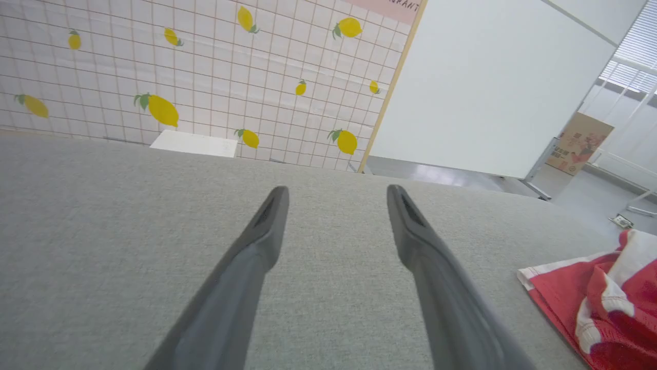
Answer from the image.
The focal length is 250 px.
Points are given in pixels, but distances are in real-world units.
Input: How far is the spot at (x=146, y=311) located from the spot at (x=426, y=189)?
Output: around 38.5 centimeters
Input: Checking: how far is the spot at (x=173, y=141) from my camera right now?
Output: around 71.4 centimeters
Input: What depth would a depth sensor at the camera report for the spot at (x=426, y=189)?
Output: around 41.2 centimeters
Input: Is the spot at (x=588, y=183) more remote from the camera than the spot at (x=84, y=201)? Return a boolean.
Output: true
Input: Could you figure out which of the spot at (x=301, y=101) and the spot at (x=146, y=311) is farther away?
Output: the spot at (x=301, y=101)
Input: Looking at this photo, what's the depth of the spot at (x=89, y=116)?
Output: around 69.6 centimeters
Input: Distance of the spot at (x=301, y=101) relative to the spot at (x=173, y=141)?
Output: around 39.2 centimeters
Input: Work out how far the spot at (x=89, y=116) is from the spot at (x=588, y=183).
Output: around 342.4 centimeters
